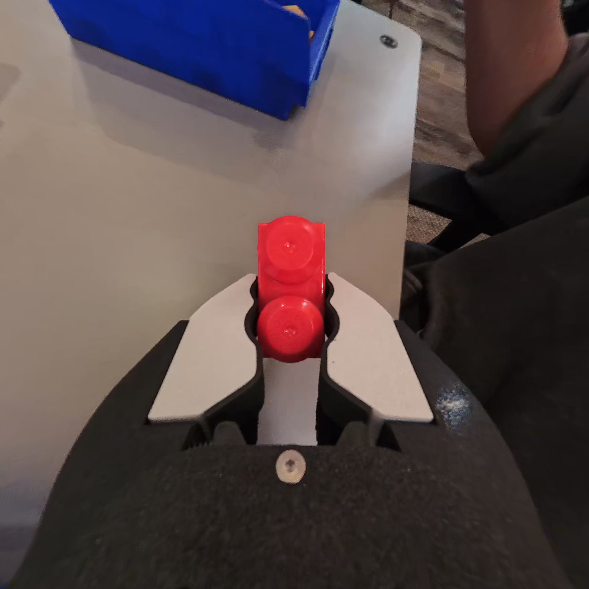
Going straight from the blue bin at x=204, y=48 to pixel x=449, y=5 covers 357.6 cm.
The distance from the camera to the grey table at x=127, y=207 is 23.1 cm.
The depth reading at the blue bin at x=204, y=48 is 25.9 cm.
